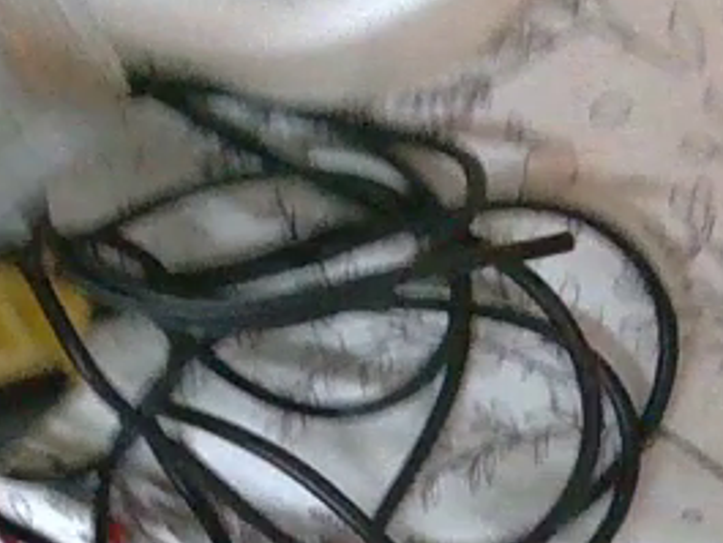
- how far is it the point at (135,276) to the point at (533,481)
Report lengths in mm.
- 84 mm
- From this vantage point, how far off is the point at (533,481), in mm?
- 191 mm
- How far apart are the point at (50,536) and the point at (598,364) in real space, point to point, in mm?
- 109 mm
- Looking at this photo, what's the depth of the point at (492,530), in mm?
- 191 mm
